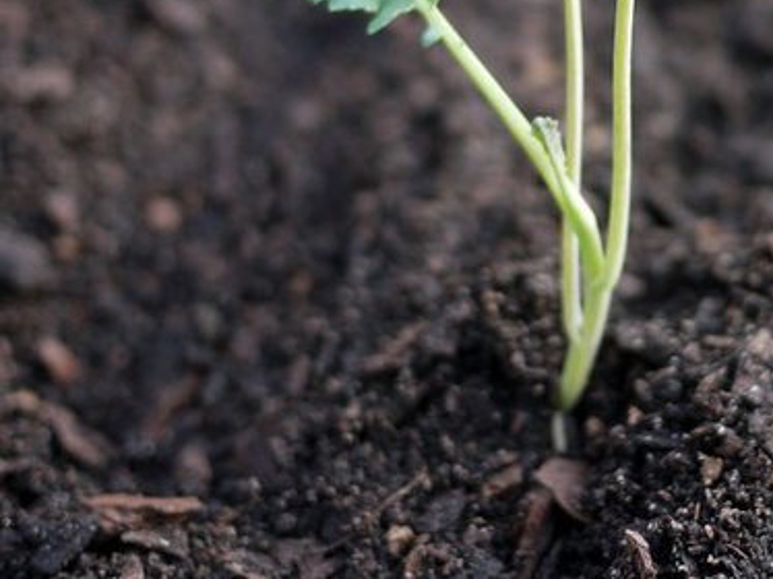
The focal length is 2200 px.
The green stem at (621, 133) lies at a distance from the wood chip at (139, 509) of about 11 centimetres.
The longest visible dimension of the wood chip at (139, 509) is 2 centimetres.
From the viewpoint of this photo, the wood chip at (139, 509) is 36 centimetres away.
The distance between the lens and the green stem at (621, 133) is 33 centimetres.
